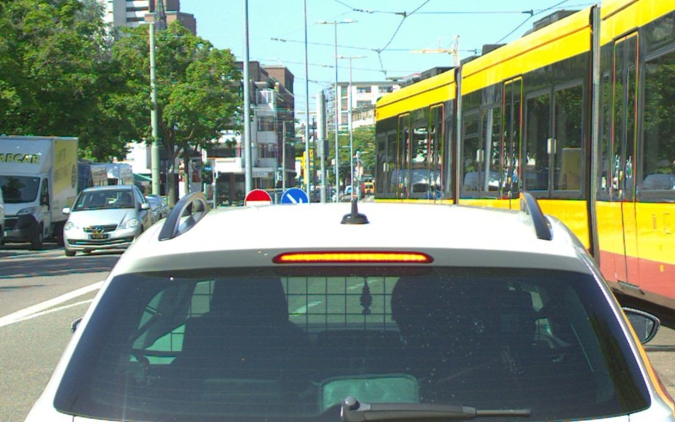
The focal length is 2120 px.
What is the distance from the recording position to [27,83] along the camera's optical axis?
2542 inches

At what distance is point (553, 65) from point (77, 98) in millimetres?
49702

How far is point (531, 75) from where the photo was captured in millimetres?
28163

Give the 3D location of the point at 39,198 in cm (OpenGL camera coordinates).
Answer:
(-811, 34, -5807)

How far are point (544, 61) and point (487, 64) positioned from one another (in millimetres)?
5349

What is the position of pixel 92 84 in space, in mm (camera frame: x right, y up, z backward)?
(-7644, 3916, -66588)

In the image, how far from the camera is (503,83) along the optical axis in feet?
100

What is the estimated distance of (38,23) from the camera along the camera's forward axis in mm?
64366

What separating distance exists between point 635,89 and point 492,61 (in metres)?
11.1

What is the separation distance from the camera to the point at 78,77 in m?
66.6

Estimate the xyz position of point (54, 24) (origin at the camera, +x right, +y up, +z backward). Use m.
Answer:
(-8.74, 5.72, -65.96)

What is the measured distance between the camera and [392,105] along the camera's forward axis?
146ft

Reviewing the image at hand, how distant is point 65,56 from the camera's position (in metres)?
64.3

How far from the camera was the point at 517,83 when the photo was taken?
95.8 ft

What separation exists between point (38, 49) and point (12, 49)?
2716mm

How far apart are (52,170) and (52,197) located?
1088 mm

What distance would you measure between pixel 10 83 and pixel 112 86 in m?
9.68

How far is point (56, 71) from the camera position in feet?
211
